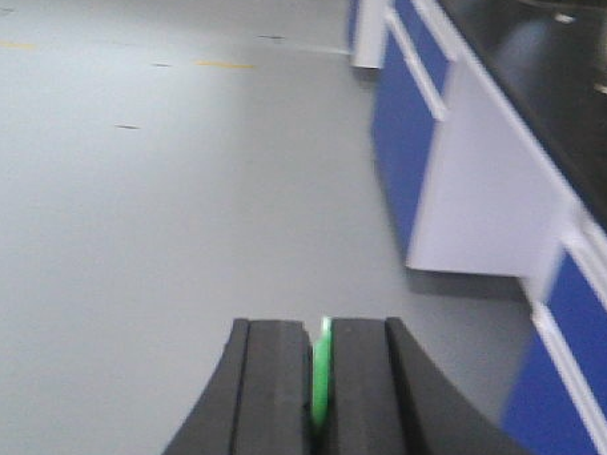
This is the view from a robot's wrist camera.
Prompt: which one is more distant the green spoon at (321, 377) or the spot at (229, 16)
Response: The spot at (229, 16)

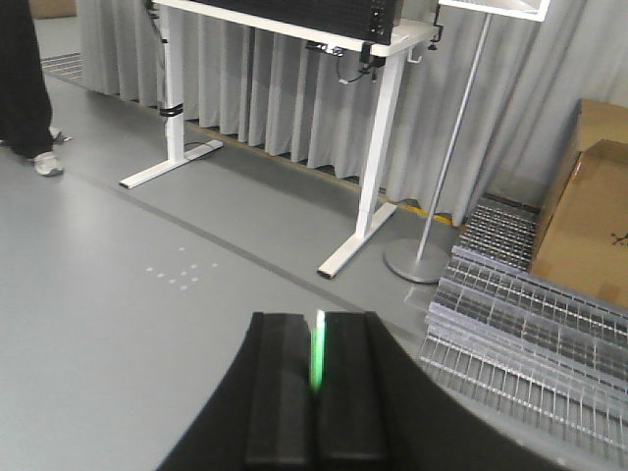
Prompt: which one is more distant the spot at (537, 38) or the spot at (487, 198)
Response: The spot at (487, 198)

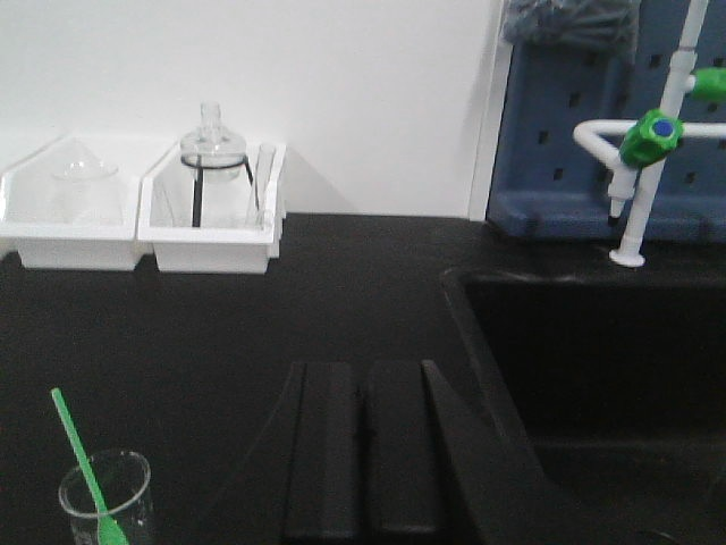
Prompt: which one is more distant the green spoon at (79, 454) or the sunken black sink at (601, 375)
Response: The sunken black sink

